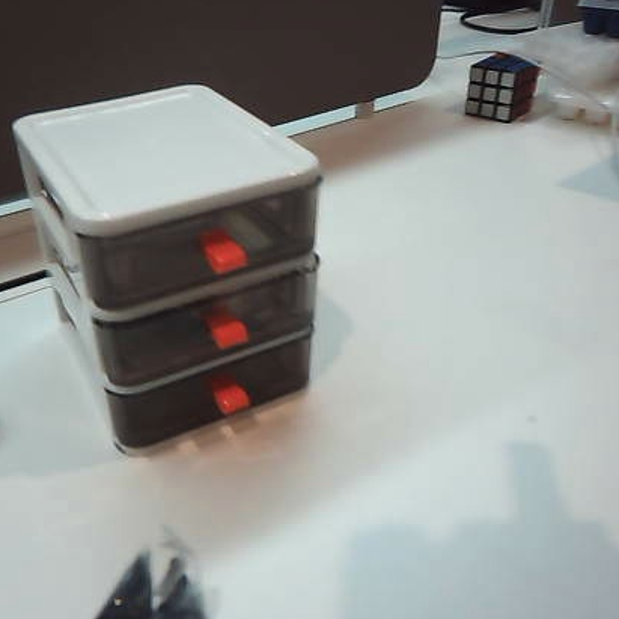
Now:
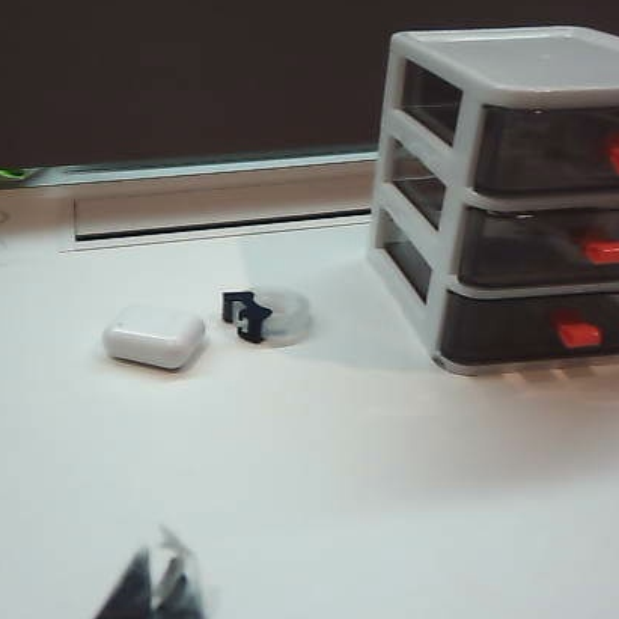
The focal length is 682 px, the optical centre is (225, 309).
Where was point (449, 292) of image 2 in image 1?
[106, 391]
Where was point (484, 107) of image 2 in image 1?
[78, 235]
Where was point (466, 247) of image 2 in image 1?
[106, 352]
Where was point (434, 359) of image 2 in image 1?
[116, 445]
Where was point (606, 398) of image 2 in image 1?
[265, 449]
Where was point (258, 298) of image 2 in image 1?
out of view
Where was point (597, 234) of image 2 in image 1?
[220, 315]
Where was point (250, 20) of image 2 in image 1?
out of view
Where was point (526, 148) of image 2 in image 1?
[130, 262]
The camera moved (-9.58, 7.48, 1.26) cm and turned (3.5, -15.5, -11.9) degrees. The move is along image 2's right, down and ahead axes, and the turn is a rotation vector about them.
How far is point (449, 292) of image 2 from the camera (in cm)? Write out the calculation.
Same point in image 1: (106, 391)
Lens distortion: small
With the camera's turn undone = (106, 391) rotated by (-3.5, 15.5, 11.9) degrees = (272, 425)
Parallax in x = 272 - 449 = -177 px
Pixels from centre = 272 - 225 = 47 px
Depth = (focal length * move right - pixels from centre * move ahead) / parallax = (682 * (-9.58) - 47 * 1.26) / (-177) = (-6533.56 - 59.22) / (-177) = -6592.78 / (-177) = 37.2 cm
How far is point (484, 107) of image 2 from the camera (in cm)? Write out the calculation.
Same point in image 1: (78, 235)
Lens distortion: small
With the camera's turn undone = (78, 235) rotated by (-3.5, 15.5, 11.9) degrees = (277, 269)
Parallax in x = 277 - 484 = -207 px
Pixels from centre = 277 - 225 = 52 px
Depth = (focal length * move right - pixels from centre * move ahead) / parallax = (682 * (-9.58) - 52 * 1.26) / (-207) = (-6533.56 - 65.52) / (-207) = -6599.08 / (-207) = 31.9 cm
